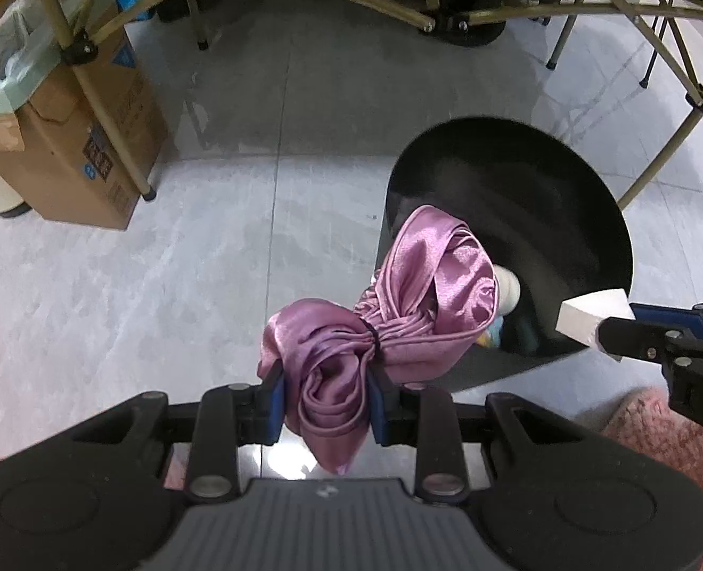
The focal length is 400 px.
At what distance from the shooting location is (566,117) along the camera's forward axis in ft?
2.366

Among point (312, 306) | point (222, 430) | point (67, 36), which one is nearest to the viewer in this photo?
point (222, 430)

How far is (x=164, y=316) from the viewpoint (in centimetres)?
53.0

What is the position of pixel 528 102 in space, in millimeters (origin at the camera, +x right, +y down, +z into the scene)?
(384, -387, 727)

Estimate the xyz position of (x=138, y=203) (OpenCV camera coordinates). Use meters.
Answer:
(-0.360, -0.138, 0.596)

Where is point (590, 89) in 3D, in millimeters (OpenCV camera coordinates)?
(606, -477, 772)

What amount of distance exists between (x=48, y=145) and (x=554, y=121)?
0.896 metres

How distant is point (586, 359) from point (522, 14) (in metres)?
0.484

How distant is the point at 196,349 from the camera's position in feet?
1.693

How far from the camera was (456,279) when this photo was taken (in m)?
0.172

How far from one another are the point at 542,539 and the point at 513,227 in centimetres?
44.5

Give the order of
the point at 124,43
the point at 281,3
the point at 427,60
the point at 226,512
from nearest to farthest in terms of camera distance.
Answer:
the point at 226,512 < the point at 124,43 < the point at 427,60 < the point at 281,3

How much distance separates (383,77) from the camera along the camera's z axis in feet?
2.376

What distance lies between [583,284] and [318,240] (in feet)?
1.225

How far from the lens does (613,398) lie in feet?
1.673

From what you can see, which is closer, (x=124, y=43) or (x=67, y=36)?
(x=67, y=36)

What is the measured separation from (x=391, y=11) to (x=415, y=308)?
297mm

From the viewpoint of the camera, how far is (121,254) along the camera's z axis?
562 millimetres

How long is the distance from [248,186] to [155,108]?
23.3 cm

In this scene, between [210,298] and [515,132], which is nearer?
[515,132]

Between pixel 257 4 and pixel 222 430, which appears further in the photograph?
pixel 257 4

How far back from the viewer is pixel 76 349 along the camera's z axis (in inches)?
19.73

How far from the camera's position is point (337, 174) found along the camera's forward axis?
0.630 m
